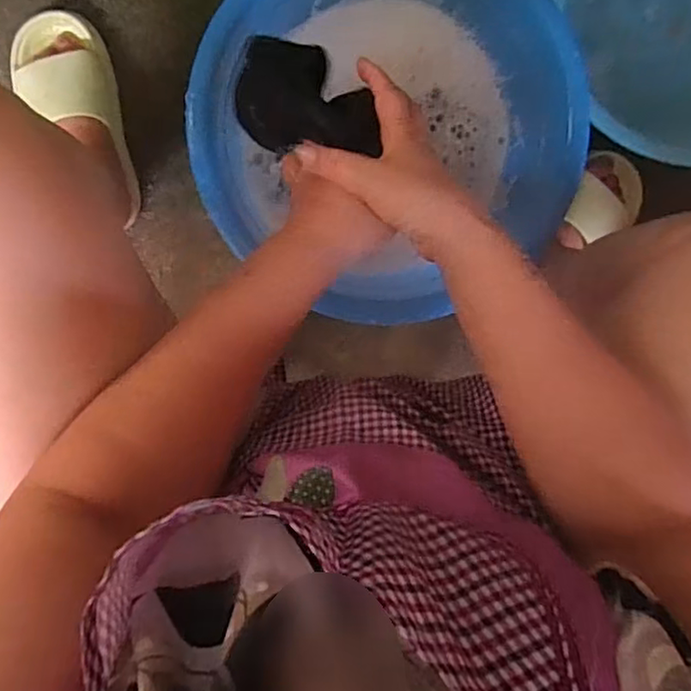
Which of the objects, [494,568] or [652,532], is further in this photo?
[652,532]

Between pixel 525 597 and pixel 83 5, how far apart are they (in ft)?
2.355

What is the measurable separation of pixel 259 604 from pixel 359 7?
2.090ft

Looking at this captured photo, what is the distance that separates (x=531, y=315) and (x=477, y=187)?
397mm

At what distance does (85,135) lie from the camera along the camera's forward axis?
0.615 m

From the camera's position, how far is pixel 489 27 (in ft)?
2.099

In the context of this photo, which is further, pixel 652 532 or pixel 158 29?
pixel 158 29

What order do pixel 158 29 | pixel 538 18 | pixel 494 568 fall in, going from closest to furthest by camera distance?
pixel 494 568 → pixel 538 18 → pixel 158 29

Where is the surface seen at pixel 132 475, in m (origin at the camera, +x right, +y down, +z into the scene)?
(-0.103, 0.059, 0.303)

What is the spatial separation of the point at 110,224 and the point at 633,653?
0.314 meters

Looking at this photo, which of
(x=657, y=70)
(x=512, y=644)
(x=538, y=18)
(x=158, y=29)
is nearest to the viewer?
(x=512, y=644)

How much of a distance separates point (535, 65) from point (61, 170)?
20.33 inches

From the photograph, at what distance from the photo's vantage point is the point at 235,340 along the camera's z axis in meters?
0.345

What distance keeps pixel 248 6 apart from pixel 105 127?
0.660 feet

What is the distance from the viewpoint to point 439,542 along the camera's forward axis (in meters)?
0.262

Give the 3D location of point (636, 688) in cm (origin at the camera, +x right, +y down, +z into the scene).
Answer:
(8.9, 10.3, 21.3)

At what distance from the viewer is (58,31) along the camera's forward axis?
0.616 m

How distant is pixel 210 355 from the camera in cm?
33.5

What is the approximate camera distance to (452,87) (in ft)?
2.264

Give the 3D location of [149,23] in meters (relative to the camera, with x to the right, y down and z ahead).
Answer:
(-0.228, -0.376, 0.661)

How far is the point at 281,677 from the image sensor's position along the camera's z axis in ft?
0.672

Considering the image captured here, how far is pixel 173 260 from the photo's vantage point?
753 mm

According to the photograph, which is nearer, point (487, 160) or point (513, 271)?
point (513, 271)
